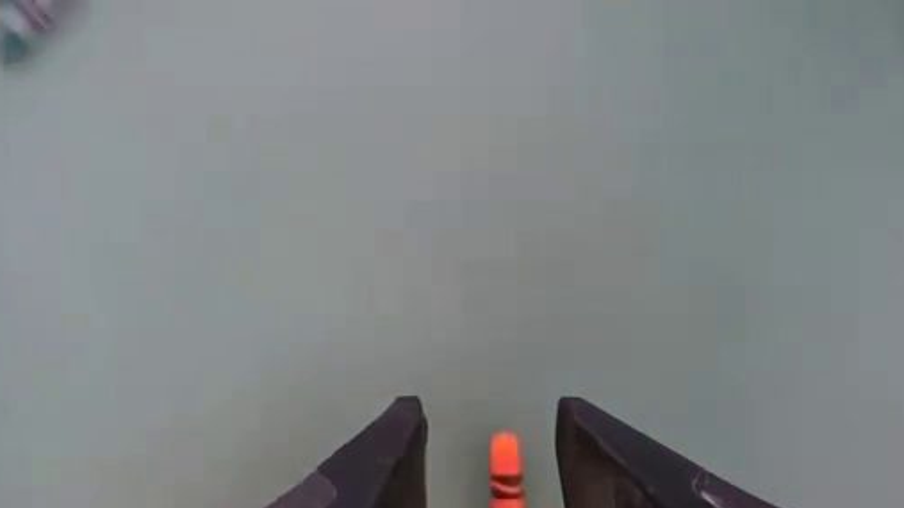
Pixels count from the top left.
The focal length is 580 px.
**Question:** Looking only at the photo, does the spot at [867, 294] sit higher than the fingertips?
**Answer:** Yes.

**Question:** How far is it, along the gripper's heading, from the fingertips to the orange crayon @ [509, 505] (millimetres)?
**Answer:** 23

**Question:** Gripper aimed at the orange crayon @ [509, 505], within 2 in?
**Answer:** Yes.

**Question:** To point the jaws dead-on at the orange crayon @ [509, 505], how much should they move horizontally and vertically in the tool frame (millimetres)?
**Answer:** right: 8, down: 35

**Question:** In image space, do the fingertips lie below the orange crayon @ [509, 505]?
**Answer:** No.

